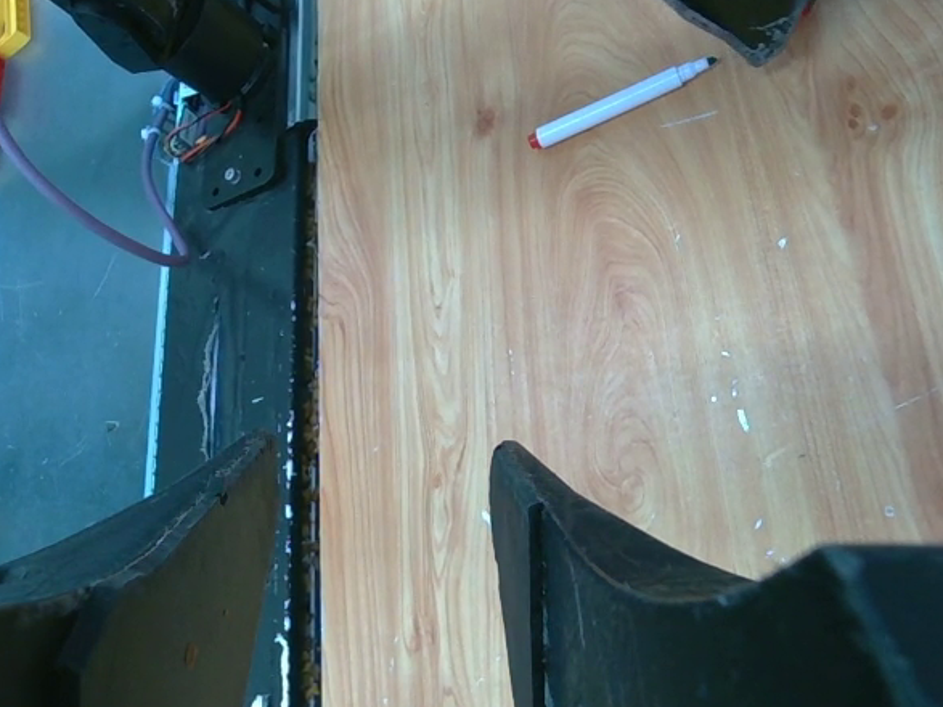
What lateral offset separates the pen from the gripper's fingertips (centimetres)?
right 9.3 centimeters

From this vantage point, how far off is the pen (centimetres)?
31.8 centimeters

